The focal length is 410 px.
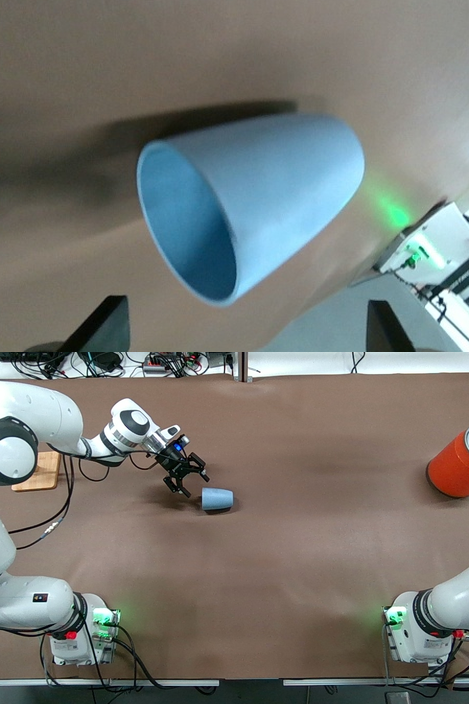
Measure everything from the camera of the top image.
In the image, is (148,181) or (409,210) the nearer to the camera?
(148,181)

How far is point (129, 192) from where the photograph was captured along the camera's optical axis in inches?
8.05

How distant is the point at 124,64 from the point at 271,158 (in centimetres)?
6.9

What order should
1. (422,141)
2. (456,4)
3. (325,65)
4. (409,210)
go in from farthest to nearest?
1. (409,210)
2. (422,141)
3. (456,4)
4. (325,65)

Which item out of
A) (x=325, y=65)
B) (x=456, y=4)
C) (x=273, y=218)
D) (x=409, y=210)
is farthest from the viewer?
(x=409, y=210)

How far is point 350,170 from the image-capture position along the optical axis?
20.9cm

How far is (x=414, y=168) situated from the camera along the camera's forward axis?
485 mm

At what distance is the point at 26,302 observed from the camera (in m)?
0.226

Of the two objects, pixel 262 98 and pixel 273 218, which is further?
pixel 262 98

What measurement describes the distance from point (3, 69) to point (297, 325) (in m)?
0.774

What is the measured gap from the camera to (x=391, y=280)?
0.916 meters

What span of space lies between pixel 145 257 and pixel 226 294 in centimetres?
8.6

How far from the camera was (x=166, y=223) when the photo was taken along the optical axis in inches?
8.14

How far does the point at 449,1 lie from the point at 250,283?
0.216 m

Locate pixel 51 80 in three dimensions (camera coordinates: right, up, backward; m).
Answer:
(-0.060, 0.031, -0.139)

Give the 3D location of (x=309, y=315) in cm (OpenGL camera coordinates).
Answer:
(15.4, -28.5, -81.8)

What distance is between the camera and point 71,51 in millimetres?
135

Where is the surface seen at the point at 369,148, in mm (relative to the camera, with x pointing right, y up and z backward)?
(119, 25, -346)

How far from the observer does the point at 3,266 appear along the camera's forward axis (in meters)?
0.194

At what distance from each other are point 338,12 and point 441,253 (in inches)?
29.40

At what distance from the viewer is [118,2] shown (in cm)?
13.1

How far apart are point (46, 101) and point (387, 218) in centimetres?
55.7
